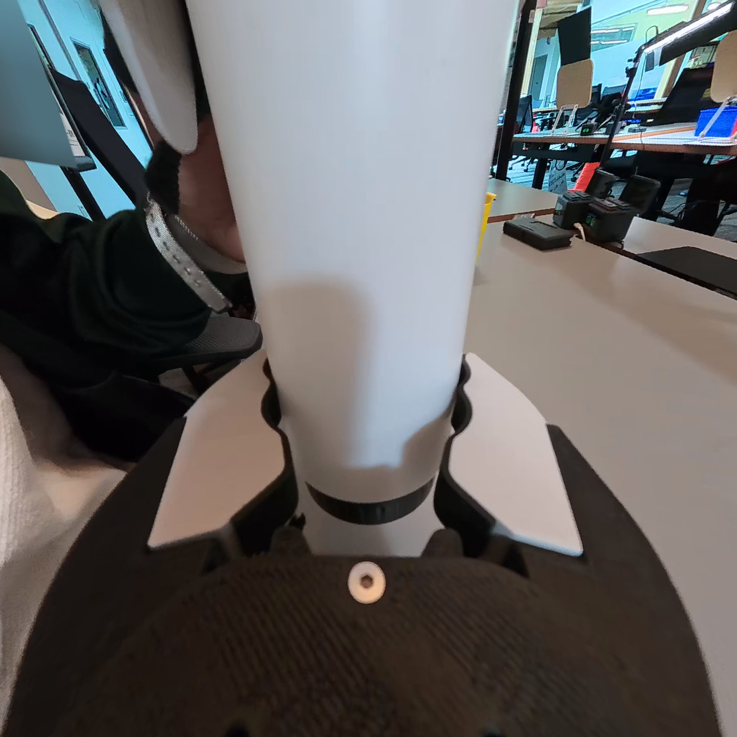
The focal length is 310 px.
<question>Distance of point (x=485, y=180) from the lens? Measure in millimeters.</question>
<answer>77 mm, roughly.</answer>
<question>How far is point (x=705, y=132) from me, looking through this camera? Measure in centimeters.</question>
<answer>Maybe 136.9 cm.</answer>
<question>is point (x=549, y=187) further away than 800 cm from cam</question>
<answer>No.</answer>
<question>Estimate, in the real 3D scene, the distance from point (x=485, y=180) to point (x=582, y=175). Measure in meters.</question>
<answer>About 3.428 m apart.</answer>
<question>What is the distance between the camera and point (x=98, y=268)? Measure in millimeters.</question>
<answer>Its depth is about 256 mm.</answer>
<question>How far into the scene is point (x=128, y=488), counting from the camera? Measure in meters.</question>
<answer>It's 0.069 m away.</answer>
